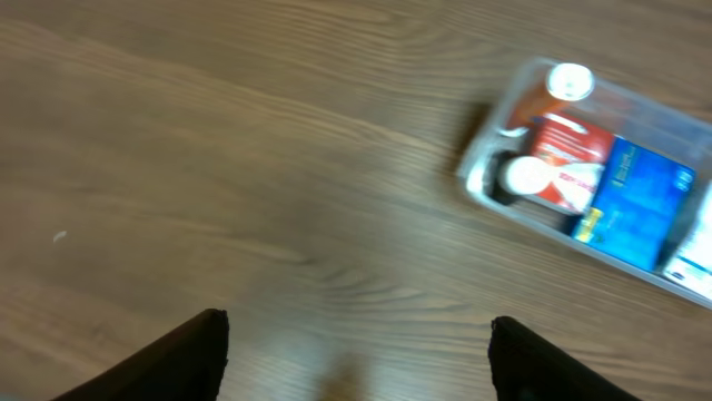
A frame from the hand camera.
[request] Measure the spot at (39,281) to the spot at (544,157), straight line. Use centimetres. Use a full sentence.
[reply] The real-world distance between the spot at (39,281) and the spot at (544,157) is approximately 57.5cm.
[request] The spot at (642,193) closer than the spot at (39,281)? True or false?
[reply] True.
[request] Could you estimate how far the spot at (466,52) is from the camera? Use centimetres. Use a full sentence.
[reply] The depth of the spot at (466,52) is 39.4cm.
[request] What's the distance from my viewpoint to the spot at (641,332)? Use centimetres. Use a full sentence.
[reply] In camera coordinates, the spot at (641,332) has a depth of 38.8cm.
[request] Distance of the spot at (664,217) from camera < 80cm? True or false?
[reply] True.
